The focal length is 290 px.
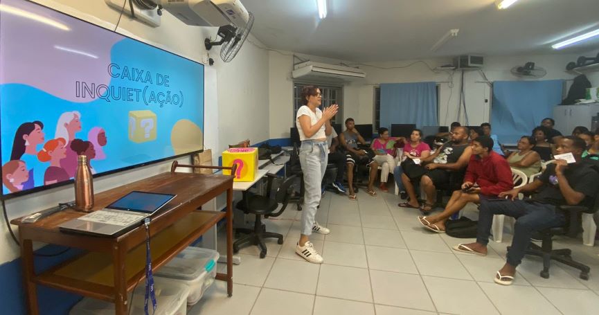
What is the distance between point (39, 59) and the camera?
4.14 ft

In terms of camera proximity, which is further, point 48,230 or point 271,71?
point 271,71

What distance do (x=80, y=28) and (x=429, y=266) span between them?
2894 millimetres

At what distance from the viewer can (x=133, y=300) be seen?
153 cm

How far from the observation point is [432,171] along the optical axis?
384 centimetres

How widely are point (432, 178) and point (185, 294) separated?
3251 mm

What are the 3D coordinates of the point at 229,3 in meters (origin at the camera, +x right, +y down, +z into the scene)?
(-0.42, -0.93, 1.77)

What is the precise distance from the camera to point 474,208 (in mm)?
4094

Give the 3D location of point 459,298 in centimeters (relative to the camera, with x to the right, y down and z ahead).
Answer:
(113, 99, 205)

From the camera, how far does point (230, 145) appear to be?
3490 mm

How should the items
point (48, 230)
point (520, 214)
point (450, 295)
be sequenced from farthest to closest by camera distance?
point (520, 214) > point (450, 295) > point (48, 230)

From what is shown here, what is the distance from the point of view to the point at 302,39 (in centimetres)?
464

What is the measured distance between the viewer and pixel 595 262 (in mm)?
2541

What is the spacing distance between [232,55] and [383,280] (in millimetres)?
2649

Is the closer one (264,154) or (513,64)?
(264,154)

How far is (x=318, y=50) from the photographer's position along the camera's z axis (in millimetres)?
5406

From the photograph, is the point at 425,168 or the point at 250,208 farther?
the point at 425,168

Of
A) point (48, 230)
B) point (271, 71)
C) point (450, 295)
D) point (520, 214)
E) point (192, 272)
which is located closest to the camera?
point (48, 230)

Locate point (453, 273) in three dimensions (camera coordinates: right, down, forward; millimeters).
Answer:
(1265, 947, 2383)

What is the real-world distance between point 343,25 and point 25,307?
4.06m

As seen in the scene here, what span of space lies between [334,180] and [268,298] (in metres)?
2.81

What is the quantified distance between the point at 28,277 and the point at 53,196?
0.36 m

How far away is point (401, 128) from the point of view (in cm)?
614
